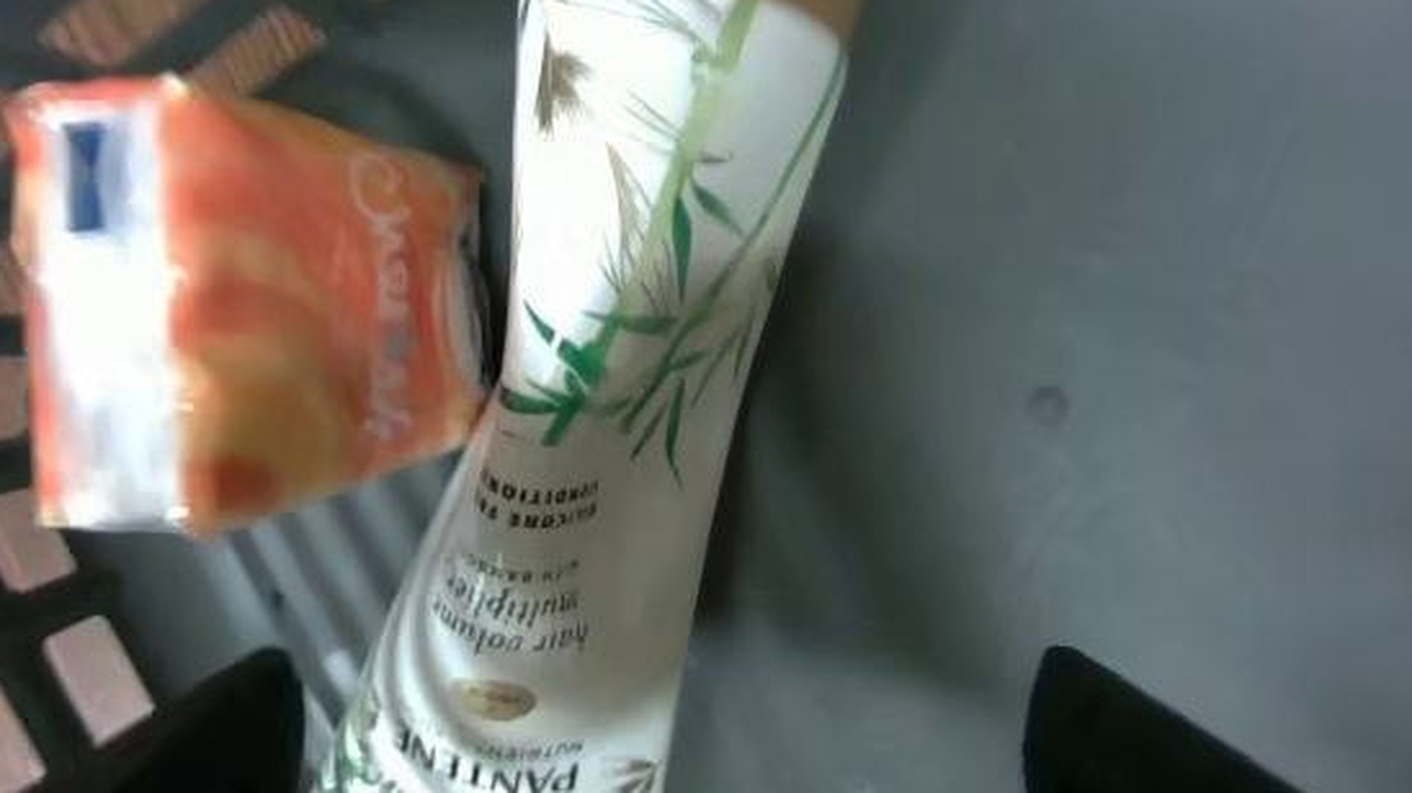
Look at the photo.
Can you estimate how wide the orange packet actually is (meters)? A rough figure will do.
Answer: 0.07
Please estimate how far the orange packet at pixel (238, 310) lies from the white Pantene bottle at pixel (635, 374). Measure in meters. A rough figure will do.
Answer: 0.05
